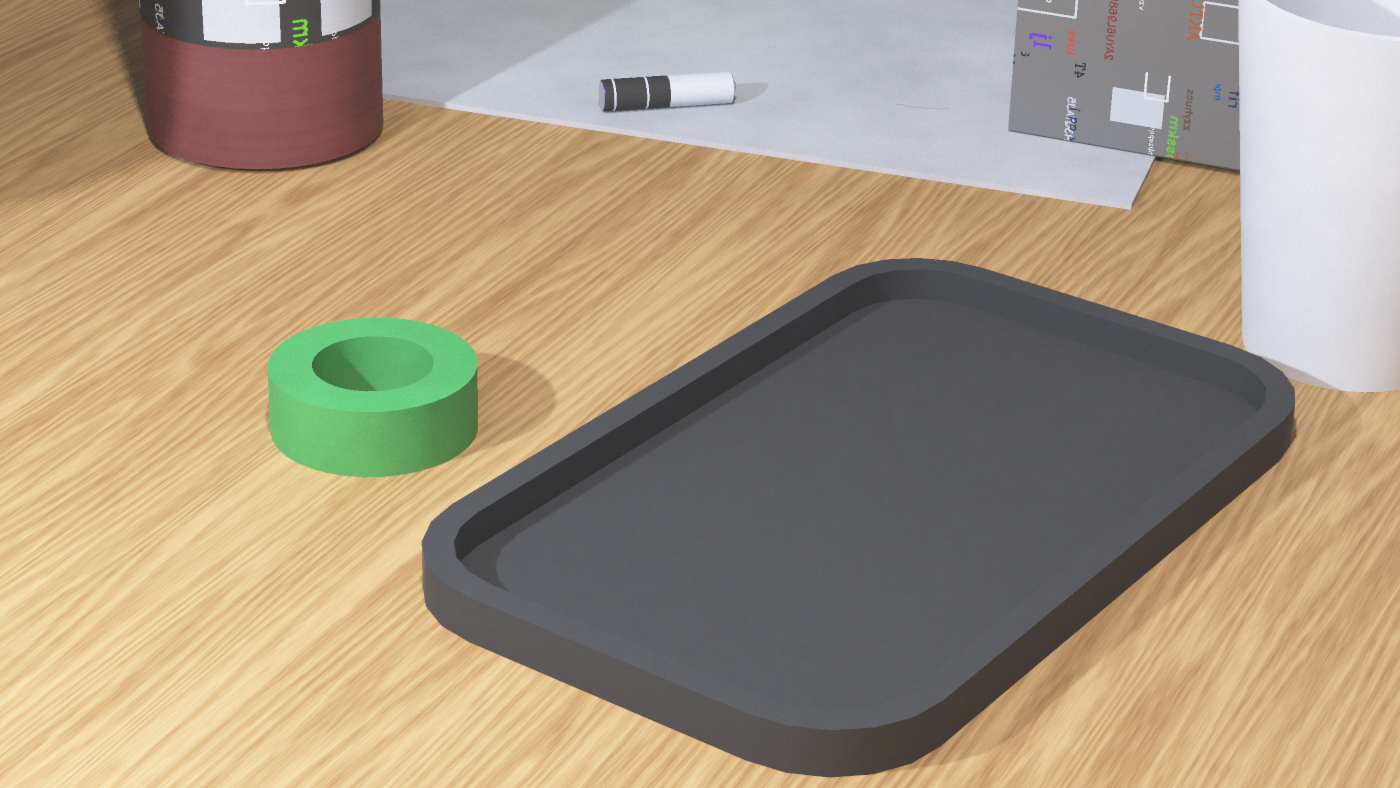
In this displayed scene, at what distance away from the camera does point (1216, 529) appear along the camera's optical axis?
773mm

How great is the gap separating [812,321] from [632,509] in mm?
111

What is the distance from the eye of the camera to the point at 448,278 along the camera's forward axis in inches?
35.19

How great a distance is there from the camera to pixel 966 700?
688 millimetres

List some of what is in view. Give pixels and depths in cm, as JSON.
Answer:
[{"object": "battery", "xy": [666, 91], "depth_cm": 100.3}]

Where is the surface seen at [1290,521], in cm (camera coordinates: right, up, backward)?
(15.1, -3.3, -77.8)

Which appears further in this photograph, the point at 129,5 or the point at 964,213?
the point at 129,5

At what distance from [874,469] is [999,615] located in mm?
76

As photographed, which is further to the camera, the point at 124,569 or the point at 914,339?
the point at 914,339

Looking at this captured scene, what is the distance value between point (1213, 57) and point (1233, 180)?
4.1cm

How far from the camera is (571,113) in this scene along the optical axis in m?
1.004

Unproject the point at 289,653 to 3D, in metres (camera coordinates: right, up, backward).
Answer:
(-0.096, -0.061, -0.711)

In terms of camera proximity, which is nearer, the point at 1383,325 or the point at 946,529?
the point at 946,529

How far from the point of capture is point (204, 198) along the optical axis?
0.941 meters

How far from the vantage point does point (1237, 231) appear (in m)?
0.937

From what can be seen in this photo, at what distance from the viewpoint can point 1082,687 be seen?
706 millimetres

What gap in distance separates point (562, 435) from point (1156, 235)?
223mm

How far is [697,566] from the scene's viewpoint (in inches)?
29.32
